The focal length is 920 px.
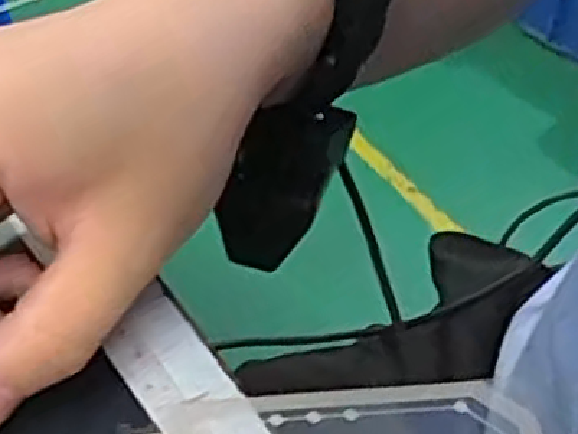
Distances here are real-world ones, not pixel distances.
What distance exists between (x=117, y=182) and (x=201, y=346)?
56mm

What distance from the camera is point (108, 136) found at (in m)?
0.21

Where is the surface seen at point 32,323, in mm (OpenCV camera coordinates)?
(-60, 25, 210)

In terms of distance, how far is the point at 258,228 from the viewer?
0.969 ft

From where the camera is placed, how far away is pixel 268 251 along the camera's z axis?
0.971ft

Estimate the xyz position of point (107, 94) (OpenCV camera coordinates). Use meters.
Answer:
(-0.042, -0.028, 0.208)

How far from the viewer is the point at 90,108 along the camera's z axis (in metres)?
0.20

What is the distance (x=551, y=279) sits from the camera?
48.0 centimetres

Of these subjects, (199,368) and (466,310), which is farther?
(466,310)

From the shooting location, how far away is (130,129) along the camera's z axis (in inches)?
8.24

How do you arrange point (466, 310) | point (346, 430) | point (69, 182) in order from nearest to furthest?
point (69, 182) → point (346, 430) → point (466, 310)

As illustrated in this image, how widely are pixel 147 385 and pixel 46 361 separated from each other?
30 millimetres

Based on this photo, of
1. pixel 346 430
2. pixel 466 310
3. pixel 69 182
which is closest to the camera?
pixel 69 182

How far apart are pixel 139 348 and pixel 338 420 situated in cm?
5.5

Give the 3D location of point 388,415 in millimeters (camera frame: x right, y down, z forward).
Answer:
(25, 50, 231)

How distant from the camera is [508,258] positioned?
535mm

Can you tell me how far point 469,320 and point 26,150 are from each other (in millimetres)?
326

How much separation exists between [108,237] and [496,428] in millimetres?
107

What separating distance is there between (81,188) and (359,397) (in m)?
0.09

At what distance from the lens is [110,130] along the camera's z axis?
20.7 cm

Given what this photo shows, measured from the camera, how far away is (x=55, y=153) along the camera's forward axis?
0.657 ft

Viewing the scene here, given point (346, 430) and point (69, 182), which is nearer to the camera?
point (69, 182)

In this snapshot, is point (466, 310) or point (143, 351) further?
point (466, 310)
